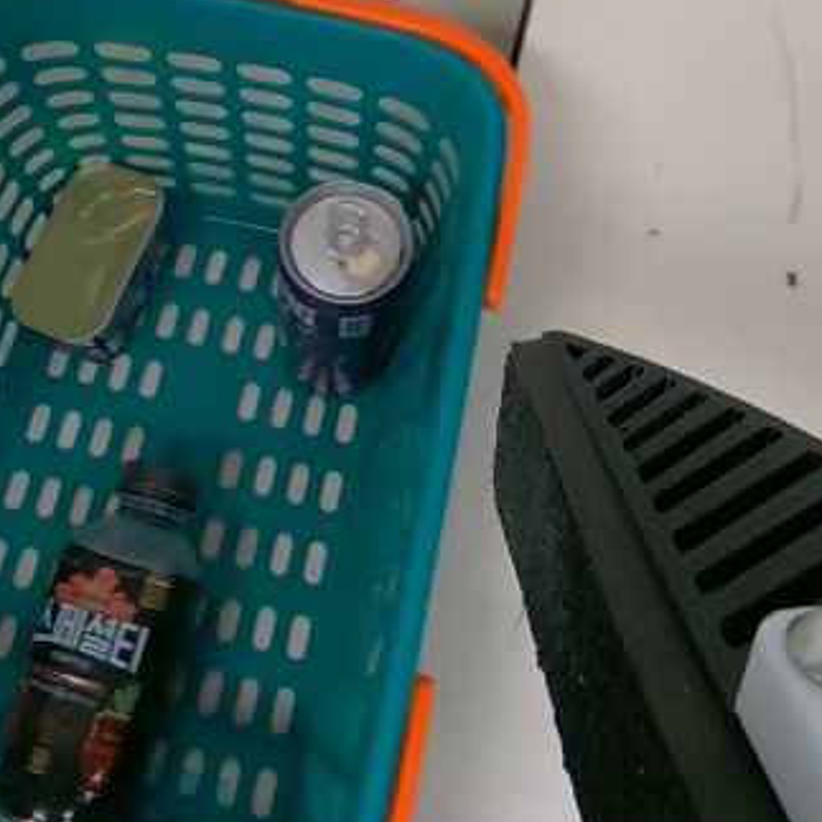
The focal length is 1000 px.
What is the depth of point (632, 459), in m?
0.096
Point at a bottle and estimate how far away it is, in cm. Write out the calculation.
Location: (100, 660)
Edges: (37, 630), (170, 675)
Apparent size = sqrt((170 - 37)^2 + (675 - 630)^2) = 140 px
Physical size: about 6.2 cm
Depth = focal length * physical size / apparent size = 1000 * 6.2 / 140 = 44.3 cm
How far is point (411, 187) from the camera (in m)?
0.474
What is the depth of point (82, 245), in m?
0.522
